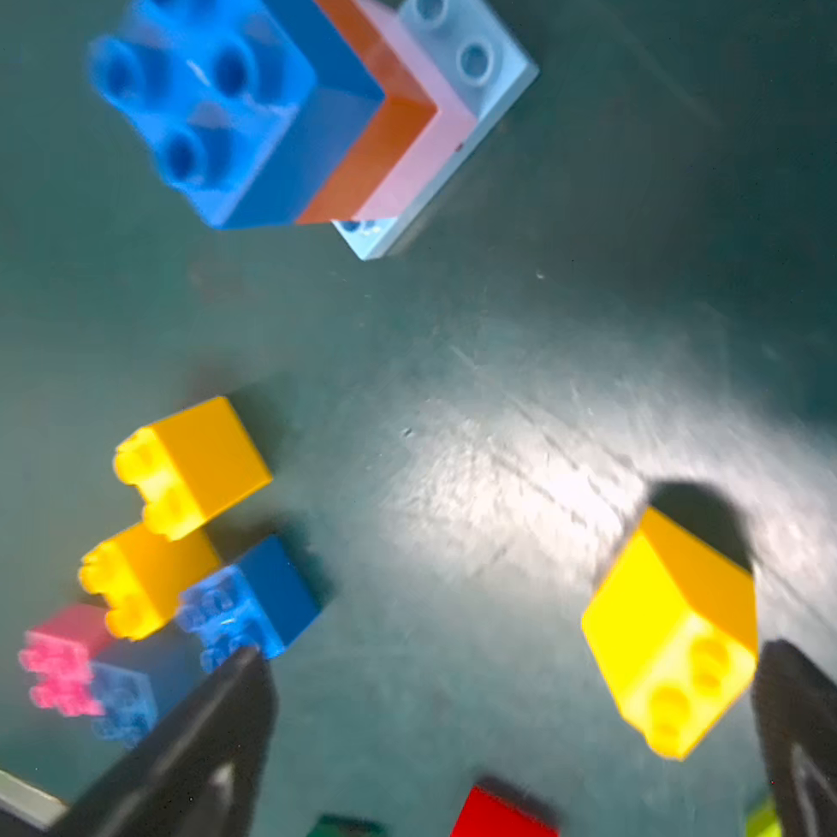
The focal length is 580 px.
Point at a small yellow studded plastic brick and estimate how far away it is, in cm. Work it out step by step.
Position in the image: (137, 569)
Edges: (125, 531), (175, 611)
Apparent span = √((175 - 125)² + (611 - 531)²) = 94 px
True span ≈ 3.1 cm
Distance from the camera = focal length × true span / apparent span = 580 × 3.1 / 94 = 19.1 cm
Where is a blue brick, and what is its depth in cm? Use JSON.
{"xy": [228, 67], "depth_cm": 9.2}
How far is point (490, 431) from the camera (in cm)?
16.7
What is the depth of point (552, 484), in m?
0.164
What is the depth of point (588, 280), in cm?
14.9
